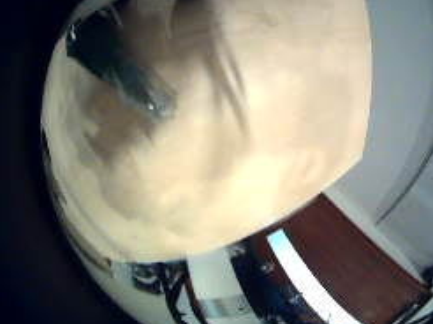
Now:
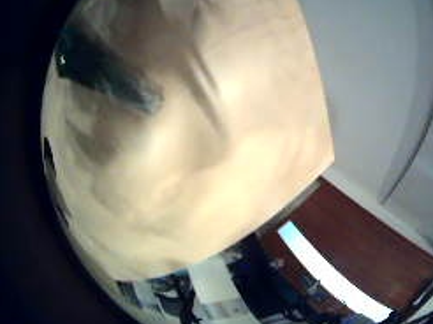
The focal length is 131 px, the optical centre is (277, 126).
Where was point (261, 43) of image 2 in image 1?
[350, 45]
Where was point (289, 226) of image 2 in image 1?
[280, 235]
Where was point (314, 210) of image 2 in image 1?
[307, 223]
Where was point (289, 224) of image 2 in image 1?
[280, 233]
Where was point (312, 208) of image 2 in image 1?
[305, 221]
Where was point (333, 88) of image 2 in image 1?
hidden
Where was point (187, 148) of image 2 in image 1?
[285, 108]
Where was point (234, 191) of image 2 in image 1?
[296, 165]
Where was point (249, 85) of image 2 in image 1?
[338, 72]
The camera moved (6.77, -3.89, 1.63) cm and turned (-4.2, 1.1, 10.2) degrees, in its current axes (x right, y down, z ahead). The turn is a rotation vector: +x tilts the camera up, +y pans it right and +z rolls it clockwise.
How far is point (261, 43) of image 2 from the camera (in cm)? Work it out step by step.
Match in image 1: (350, 45)
Lens distortion: too large to triangulate
Estimated depth: about 8.8 cm
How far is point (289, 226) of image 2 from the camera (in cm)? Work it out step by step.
Match in image 1: (280, 235)
Lens distortion: too large to triangulate
Estimated depth: about 118.2 cm
